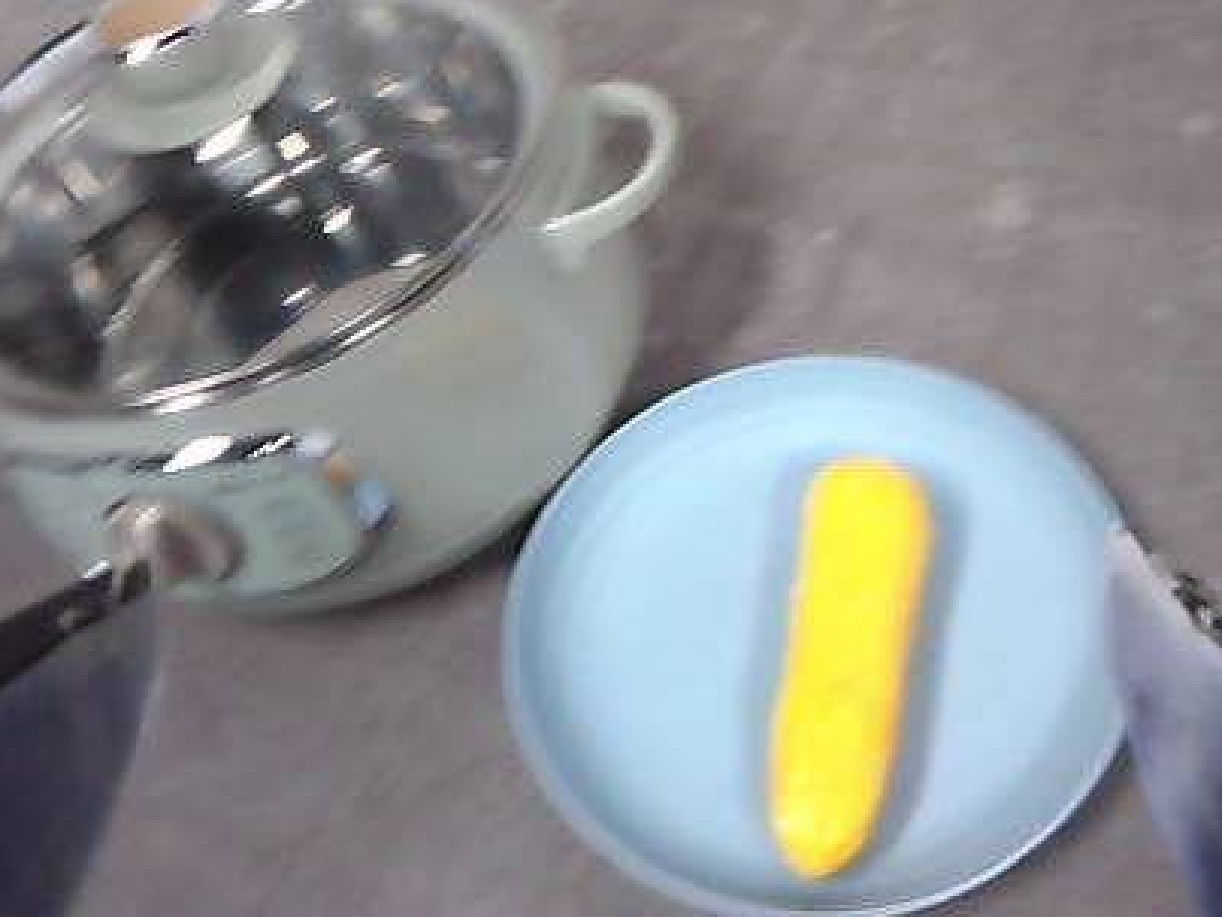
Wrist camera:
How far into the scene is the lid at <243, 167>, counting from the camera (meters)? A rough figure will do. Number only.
0.56

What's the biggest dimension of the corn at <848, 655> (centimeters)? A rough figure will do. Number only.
13

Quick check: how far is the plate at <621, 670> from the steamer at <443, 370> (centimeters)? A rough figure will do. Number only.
12

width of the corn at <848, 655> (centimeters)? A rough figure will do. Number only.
4

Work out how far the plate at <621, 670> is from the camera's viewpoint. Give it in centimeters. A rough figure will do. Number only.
45

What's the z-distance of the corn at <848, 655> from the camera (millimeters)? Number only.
403

